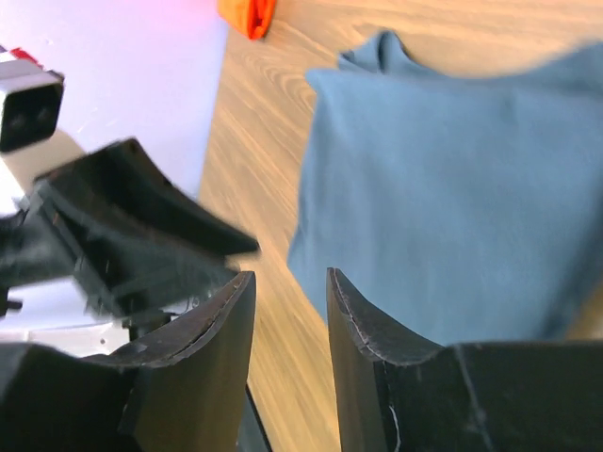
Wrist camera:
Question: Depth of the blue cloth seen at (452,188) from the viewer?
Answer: 0.231 m.

